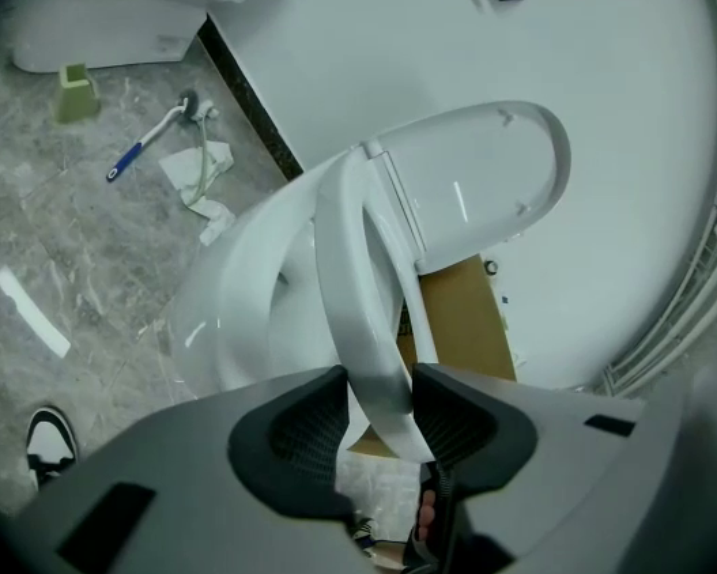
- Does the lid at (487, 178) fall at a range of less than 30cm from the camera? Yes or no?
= No.
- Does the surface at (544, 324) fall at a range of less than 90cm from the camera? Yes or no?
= No.
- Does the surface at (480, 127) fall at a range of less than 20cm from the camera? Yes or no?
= No.
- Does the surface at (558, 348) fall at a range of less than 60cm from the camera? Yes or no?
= No.
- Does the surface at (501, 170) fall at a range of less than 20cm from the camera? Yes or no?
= No.
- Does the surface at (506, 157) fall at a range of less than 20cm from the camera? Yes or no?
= No.
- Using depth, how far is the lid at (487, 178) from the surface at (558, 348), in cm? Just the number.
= 193.8
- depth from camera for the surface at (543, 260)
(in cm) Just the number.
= 80.7
